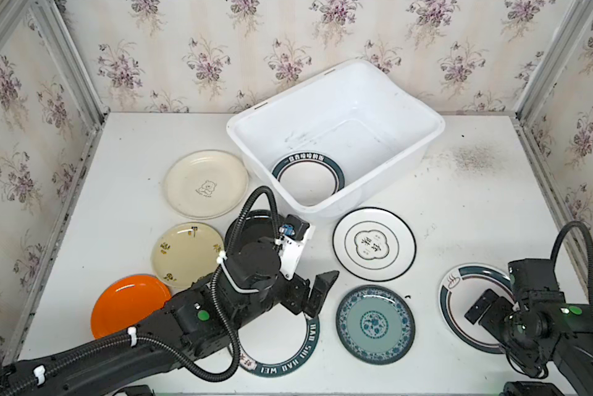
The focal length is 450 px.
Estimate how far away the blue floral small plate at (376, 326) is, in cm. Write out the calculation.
Real size ≈ 15.3 cm
Edge pixels: (348, 354), (403, 298)
Apparent size = √((403 - 348)² + (354 - 298)²) = 78 px
Distance from the camera = focal length × real size / apparent size = 450 × 15.3 / 78 = 88.3 cm
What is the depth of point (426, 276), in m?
0.94
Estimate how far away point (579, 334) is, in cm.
56.4
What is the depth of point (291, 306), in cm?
69.3
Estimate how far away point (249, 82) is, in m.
1.22
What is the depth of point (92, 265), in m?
0.94
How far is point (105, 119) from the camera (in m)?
1.24
